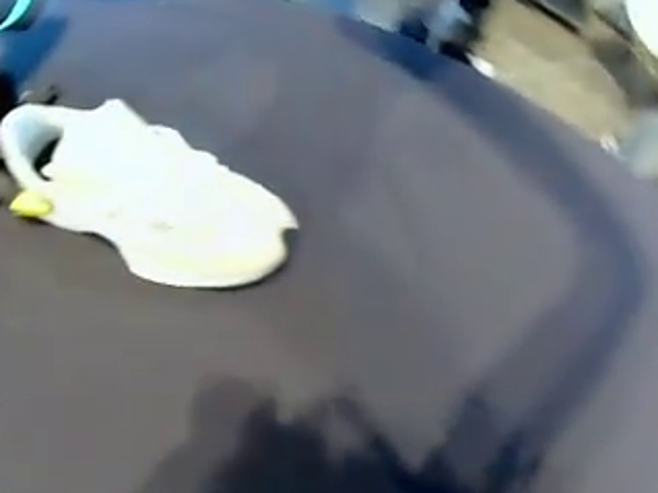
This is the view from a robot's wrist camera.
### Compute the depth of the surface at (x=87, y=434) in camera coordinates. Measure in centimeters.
Approximately 31.0 cm.

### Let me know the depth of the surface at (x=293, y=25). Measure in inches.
It's roughly 20.9 in from the lens.

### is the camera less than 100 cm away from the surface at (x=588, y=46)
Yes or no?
No

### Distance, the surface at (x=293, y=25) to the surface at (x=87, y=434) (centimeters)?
Around 53.0 cm, point to point.

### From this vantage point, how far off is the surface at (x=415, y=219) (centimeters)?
About 43.1 cm.

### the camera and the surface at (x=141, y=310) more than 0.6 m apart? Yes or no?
No

